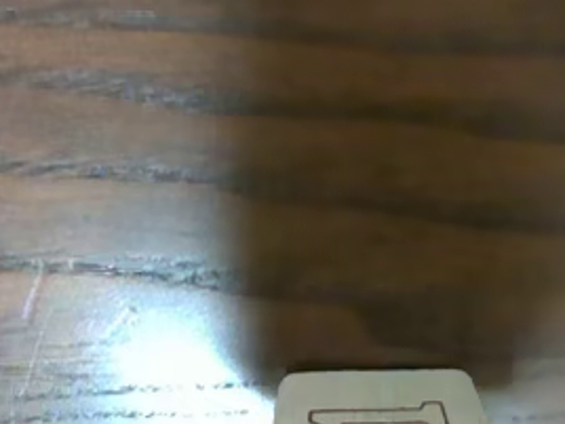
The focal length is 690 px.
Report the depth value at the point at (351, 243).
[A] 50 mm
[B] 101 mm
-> [B] 101 mm
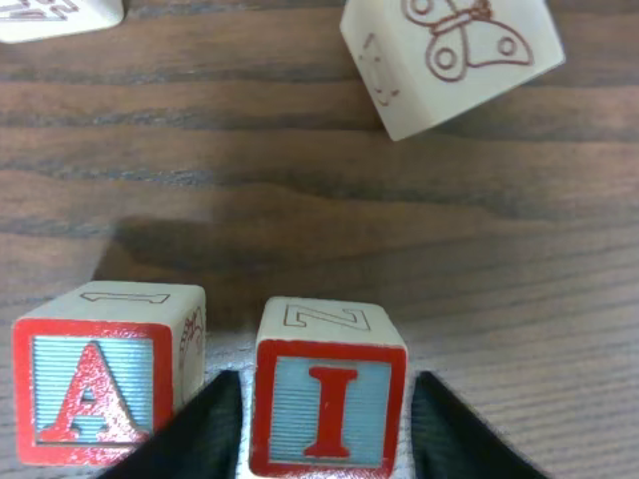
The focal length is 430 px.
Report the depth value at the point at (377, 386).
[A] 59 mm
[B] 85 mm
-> [B] 85 mm
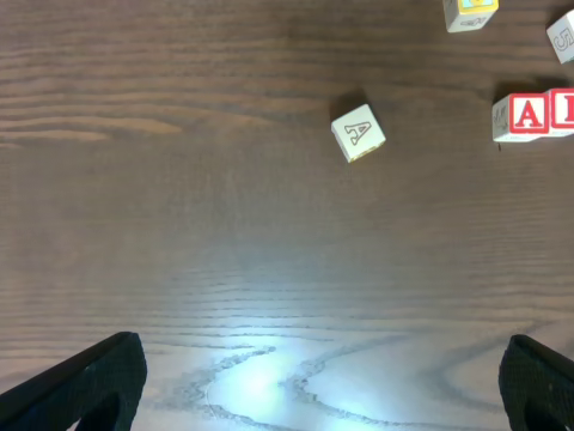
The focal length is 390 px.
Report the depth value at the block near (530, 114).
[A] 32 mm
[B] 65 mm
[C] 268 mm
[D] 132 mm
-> [C] 268 mm
